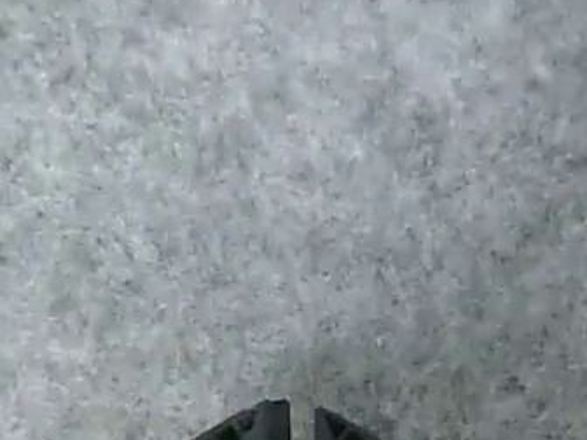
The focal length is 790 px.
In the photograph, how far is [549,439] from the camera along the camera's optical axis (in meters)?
0.13

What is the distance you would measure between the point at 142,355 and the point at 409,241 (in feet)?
0.17

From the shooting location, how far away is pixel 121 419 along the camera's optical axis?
138mm

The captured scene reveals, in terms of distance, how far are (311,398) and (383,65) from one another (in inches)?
2.46

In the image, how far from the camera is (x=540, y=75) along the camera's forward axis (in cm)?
14.6

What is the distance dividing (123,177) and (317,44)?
0.04 metres

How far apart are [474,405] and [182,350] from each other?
2.07 inches

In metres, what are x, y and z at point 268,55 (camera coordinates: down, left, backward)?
(-0.030, 0.004, -0.150)

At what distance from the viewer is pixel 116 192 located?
14.7 centimetres

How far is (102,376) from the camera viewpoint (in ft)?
0.46

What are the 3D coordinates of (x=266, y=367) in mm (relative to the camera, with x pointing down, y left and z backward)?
(26, 5, -138)

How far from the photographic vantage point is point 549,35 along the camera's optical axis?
147mm

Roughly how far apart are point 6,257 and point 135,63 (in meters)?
0.04

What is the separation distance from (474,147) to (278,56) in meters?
0.04

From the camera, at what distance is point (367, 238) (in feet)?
0.47

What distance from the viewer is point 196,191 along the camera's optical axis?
0.15 metres

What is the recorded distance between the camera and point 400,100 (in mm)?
146

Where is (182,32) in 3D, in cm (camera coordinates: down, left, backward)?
(-3.4, 2.0, -15.2)
